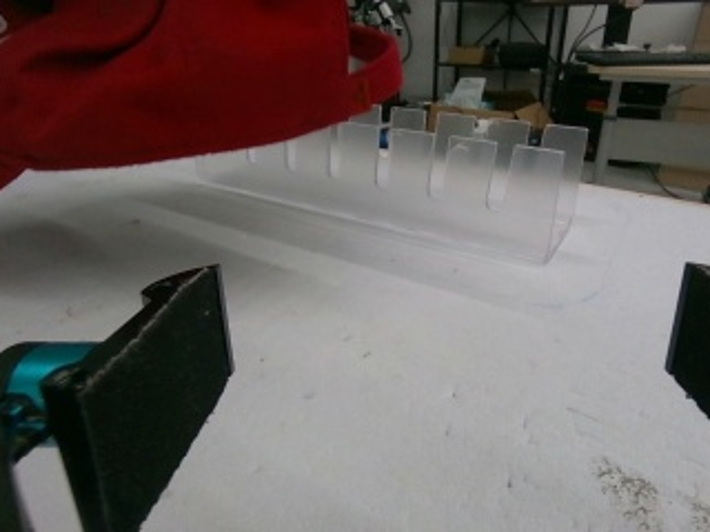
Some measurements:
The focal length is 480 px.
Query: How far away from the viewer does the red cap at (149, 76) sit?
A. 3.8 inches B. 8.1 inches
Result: B. 8.1 inches
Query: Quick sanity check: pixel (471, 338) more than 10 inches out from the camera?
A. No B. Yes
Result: A. No
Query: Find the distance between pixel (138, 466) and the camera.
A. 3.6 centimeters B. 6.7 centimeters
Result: B. 6.7 centimeters
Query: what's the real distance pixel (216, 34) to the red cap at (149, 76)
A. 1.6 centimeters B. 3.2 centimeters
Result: B. 3.2 centimeters
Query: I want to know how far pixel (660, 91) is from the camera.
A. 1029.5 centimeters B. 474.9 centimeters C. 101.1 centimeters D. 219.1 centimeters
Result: D. 219.1 centimeters
